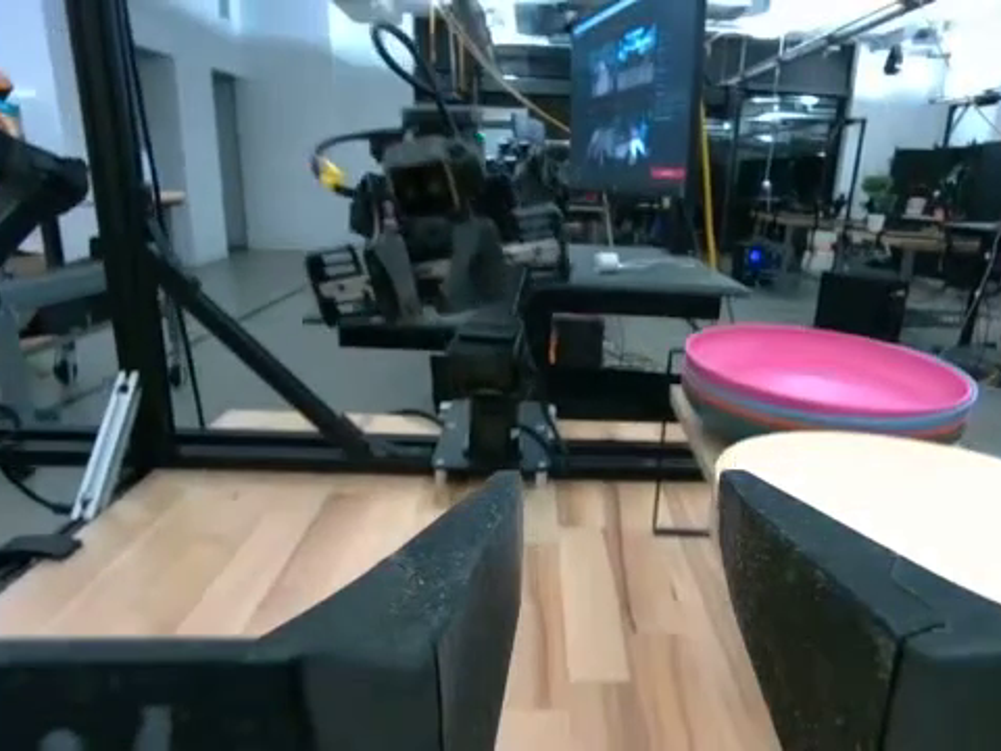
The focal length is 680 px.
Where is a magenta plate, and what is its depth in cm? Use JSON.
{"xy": [833, 376], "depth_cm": 52.9}
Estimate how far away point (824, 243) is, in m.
5.167
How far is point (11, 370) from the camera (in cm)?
233.1
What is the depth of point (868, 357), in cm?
53.7
